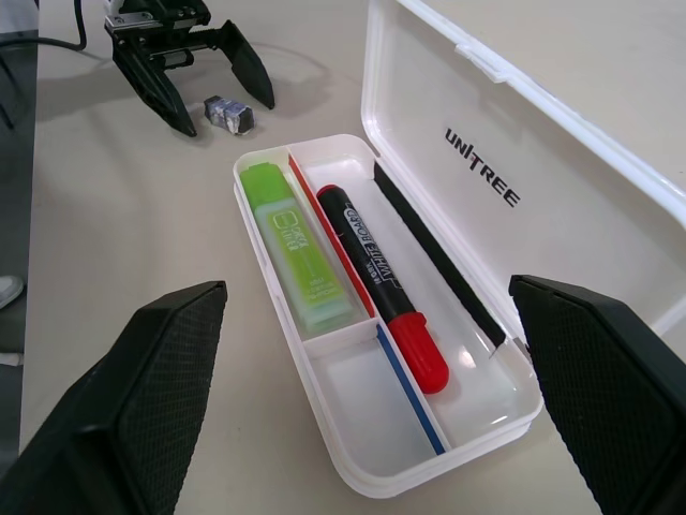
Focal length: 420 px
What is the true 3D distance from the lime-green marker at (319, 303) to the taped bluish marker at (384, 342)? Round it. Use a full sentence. The Euclidean distance from the lime-green marker at (319, 303) to the taped bluish marker at (384, 342) measures 0.03 meters.
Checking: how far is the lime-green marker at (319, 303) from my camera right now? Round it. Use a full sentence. The distance between the lens and the lime-green marker at (319, 303) is 0.19 meters.
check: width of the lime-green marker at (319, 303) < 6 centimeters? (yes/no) yes
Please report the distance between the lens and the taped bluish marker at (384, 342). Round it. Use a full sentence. In camera coordinates, the taped bluish marker at (384, 342) has a depth of 0.19 meters.
